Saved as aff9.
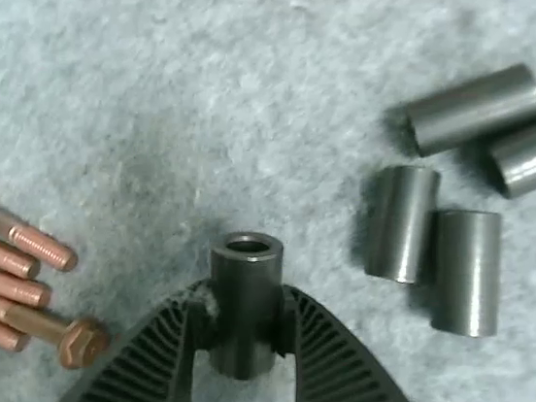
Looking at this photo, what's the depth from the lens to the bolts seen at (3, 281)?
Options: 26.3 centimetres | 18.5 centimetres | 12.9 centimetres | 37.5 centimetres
18.5 centimetres
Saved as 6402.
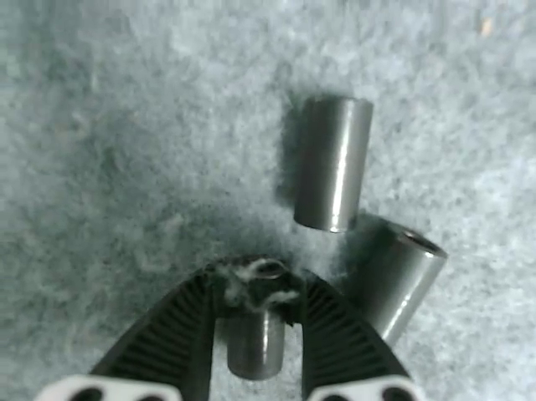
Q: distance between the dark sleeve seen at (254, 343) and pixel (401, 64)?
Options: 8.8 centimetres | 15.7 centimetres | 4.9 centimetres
8.8 centimetres
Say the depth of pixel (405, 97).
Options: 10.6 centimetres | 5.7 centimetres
10.6 centimetres
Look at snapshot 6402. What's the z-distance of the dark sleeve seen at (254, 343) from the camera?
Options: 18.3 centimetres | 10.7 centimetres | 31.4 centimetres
10.7 centimetres
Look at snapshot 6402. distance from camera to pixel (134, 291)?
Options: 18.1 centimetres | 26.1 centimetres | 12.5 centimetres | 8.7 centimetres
12.5 centimetres
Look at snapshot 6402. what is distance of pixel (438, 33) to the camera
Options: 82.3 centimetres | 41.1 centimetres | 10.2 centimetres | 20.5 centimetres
10.2 centimetres
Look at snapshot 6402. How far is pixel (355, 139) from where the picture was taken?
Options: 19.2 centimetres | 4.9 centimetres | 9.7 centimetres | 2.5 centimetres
9.7 centimetres
